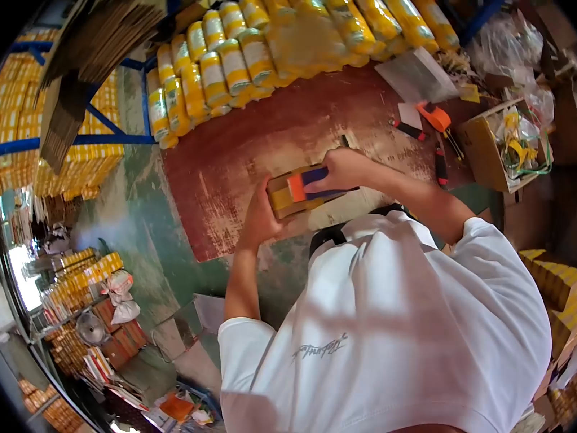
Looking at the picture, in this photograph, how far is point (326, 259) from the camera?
42.7 cm

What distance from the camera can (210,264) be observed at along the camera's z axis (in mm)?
1843

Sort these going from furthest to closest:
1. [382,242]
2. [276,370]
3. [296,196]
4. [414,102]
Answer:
[414,102] > [296,196] > [382,242] > [276,370]

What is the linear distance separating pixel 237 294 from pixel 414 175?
0.694 metres

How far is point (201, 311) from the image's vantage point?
6.592ft

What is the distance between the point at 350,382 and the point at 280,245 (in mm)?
1575

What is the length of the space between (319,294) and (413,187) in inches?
9.58

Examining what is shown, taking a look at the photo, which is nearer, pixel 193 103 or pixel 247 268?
pixel 247 268

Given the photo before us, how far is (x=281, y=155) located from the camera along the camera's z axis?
2.712ft

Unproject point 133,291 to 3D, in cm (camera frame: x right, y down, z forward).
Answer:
(-235.1, 110.3, 258.6)

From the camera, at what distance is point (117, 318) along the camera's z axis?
2.313 m

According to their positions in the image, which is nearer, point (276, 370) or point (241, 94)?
point (276, 370)

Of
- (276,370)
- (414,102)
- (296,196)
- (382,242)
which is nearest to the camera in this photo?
(276,370)

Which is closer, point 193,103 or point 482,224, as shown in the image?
point 482,224

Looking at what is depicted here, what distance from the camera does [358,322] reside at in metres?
0.244

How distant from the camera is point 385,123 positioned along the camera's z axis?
0.693 meters

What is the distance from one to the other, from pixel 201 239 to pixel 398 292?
0.960 meters

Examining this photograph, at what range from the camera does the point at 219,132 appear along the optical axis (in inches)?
34.61

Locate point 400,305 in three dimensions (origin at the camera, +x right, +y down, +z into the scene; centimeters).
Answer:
(13.4, 10.7, 22.6)

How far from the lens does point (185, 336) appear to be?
165.4 cm

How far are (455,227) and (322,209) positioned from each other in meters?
0.517

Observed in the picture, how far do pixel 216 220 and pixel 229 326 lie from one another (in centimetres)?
62.0

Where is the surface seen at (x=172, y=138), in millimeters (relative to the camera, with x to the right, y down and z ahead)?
(-529, -354, 862)
